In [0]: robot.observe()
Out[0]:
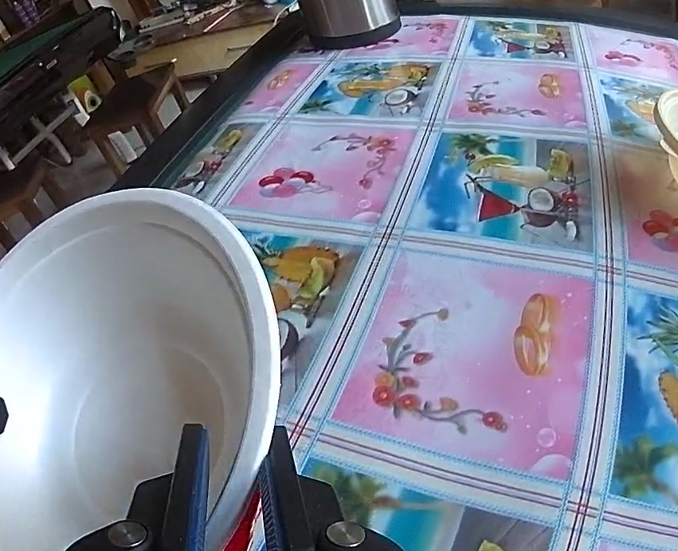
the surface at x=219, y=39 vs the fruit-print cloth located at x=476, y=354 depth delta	78.4 inches
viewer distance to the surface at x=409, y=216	13.4 inches
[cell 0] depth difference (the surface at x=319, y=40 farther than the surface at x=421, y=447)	14.3 inches
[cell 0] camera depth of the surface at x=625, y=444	8.0 inches
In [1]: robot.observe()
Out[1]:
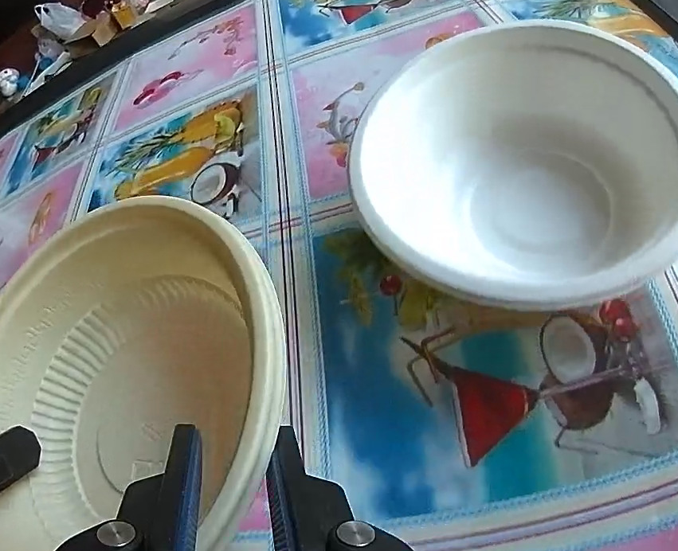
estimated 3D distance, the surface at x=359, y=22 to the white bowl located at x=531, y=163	7.2 inches
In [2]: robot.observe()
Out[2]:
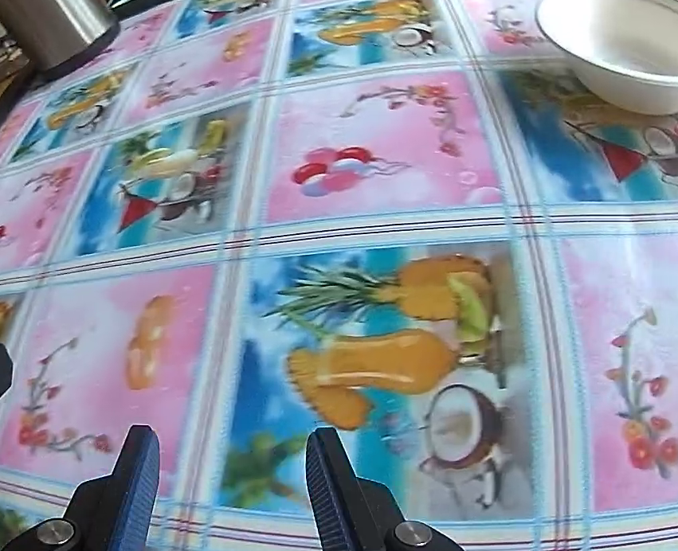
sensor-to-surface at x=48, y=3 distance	17.6 inches
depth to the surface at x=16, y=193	14.5 inches
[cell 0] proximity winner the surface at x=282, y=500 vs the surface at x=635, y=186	the surface at x=282, y=500
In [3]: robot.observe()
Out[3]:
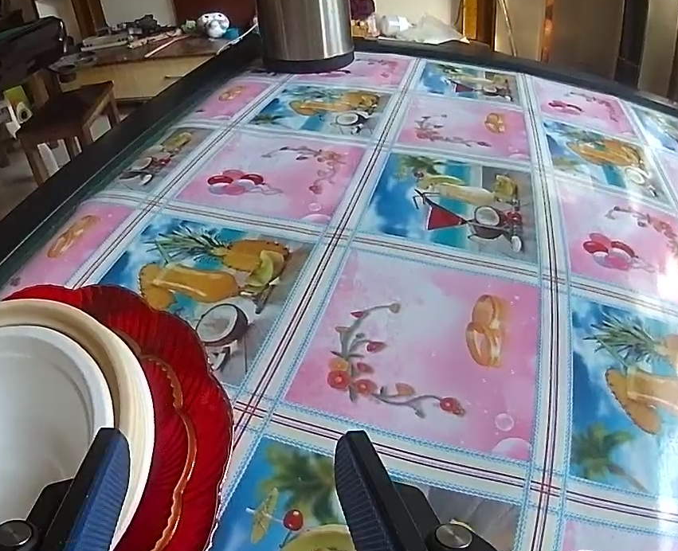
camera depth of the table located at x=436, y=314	11.1 inches
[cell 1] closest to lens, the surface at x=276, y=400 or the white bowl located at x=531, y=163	the surface at x=276, y=400
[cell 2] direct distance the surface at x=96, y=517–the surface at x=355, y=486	2.0 inches
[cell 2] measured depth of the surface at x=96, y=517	2.9 inches
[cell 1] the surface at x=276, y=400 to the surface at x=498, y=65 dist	6.4 inches
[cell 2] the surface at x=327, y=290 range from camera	9.1 inches
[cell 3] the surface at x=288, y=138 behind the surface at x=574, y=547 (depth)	10.8 inches
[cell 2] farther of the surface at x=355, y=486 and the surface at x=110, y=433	the surface at x=110, y=433
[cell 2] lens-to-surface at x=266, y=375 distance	8.4 inches
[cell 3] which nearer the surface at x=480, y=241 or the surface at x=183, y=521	the surface at x=183, y=521
